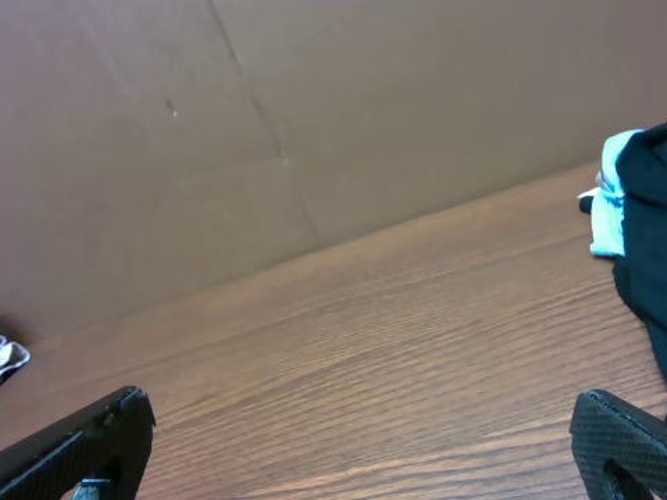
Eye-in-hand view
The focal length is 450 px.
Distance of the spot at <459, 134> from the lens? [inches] The spot at <459, 134> sits about 22.9in away.
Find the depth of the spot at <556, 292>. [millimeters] Its depth is about 380mm.
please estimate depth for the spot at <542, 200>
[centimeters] 53.3cm or so.
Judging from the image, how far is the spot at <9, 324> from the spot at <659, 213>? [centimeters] Best guess: 87.9cm.
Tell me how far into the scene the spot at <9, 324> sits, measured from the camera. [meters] Looks like 0.731m.
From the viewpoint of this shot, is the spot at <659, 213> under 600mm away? Yes
